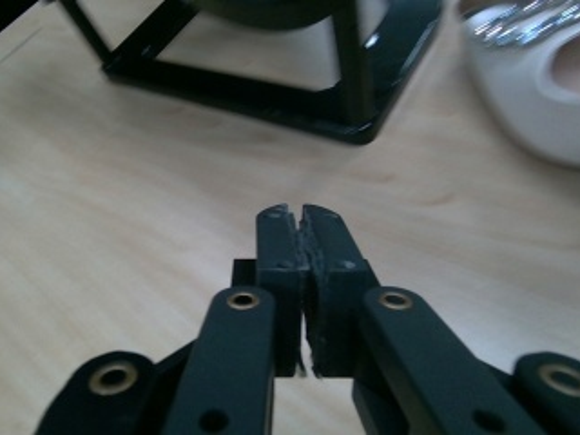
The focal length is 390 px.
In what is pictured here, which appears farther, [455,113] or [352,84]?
[455,113]

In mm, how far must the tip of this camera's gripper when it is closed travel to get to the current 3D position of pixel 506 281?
122

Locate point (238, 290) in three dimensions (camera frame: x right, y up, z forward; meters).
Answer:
(-0.010, -0.014, 0.076)

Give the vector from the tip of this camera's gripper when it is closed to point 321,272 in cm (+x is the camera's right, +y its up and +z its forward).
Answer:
(0.5, -0.3, -3.0)

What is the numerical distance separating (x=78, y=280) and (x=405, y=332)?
0.235 m

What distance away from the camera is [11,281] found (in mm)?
255

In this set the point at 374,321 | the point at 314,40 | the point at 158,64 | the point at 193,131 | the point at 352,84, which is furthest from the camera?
the point at 158,64

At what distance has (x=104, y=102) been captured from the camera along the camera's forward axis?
0.341 m

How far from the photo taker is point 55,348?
0.719 ft

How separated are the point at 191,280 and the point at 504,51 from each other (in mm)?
208

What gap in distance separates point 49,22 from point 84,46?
109mm

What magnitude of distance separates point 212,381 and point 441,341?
0.037 meters

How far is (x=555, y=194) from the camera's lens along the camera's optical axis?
0.201 m

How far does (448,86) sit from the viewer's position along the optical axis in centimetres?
25.4

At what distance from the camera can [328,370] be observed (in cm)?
8.3

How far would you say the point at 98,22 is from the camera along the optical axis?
1.404 feet

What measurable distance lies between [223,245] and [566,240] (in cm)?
17.1

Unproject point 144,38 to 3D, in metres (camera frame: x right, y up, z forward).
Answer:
(-0.136, 0.167, 0.357)

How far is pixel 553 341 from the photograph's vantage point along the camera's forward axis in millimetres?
168

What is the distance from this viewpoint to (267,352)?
6.1cm

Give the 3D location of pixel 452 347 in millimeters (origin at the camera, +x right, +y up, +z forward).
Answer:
(25, -20, 63)

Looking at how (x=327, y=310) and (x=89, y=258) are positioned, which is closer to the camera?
(x=327, y=310)

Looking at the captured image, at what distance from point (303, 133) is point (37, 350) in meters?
0.212

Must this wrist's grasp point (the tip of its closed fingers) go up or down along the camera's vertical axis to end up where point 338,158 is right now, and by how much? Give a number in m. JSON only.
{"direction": "up", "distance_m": 0.045}

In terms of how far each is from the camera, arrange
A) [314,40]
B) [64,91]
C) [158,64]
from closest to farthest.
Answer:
[314,40] → [158,64] → [64,91]

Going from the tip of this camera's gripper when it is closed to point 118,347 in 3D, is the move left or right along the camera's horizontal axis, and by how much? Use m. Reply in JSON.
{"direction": "left", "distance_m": 0.096}

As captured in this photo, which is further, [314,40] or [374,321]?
[314,40]
